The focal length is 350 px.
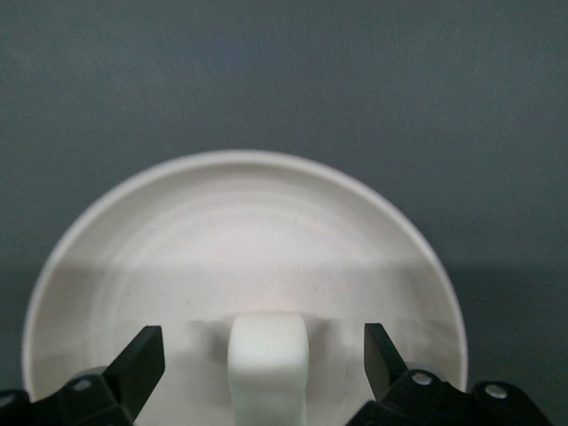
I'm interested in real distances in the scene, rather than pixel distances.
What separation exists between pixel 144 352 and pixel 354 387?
108 mm

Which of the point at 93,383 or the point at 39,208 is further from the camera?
the point at 39,208

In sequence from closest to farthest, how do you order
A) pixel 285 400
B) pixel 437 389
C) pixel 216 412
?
pixel 437 389 < pixel 285 400 < pixel 216 412

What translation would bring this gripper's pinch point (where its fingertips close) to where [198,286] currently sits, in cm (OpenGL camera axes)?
(-3.4, 2.7, -0.9)

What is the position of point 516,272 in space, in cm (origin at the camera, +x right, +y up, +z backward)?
(11.8, -2.9, -17.5)

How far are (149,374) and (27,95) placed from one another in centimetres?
14.6

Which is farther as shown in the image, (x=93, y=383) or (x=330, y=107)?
(x=330, y=107)

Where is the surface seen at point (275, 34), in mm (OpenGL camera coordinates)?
(-5, 87, -162)

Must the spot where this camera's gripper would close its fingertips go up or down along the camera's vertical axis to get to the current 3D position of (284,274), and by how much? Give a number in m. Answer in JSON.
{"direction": "up", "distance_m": 0.033}

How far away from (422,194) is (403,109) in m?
0.043

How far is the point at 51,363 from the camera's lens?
0.528 ft

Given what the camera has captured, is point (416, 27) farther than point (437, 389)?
Yes

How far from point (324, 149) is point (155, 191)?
3.19 inches

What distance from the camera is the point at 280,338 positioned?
6.44 inches

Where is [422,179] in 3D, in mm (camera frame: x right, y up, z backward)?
(67, 18, -169)

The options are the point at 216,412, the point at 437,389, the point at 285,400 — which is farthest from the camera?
the point at 216,412

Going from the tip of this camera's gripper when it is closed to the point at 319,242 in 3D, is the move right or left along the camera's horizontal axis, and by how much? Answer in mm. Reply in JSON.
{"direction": "right", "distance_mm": 27}

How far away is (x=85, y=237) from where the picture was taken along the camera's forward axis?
0.152 meters

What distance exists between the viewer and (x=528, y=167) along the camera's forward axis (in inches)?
6.61

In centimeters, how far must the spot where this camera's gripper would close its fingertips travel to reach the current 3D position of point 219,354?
3.0

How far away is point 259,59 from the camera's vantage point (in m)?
0.164

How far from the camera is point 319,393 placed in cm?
18.0

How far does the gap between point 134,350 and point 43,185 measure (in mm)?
104

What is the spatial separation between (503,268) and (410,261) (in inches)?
2.36

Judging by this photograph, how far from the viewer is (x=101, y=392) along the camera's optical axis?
0.339 feet

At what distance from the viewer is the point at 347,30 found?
0.161m

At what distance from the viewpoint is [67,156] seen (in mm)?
172
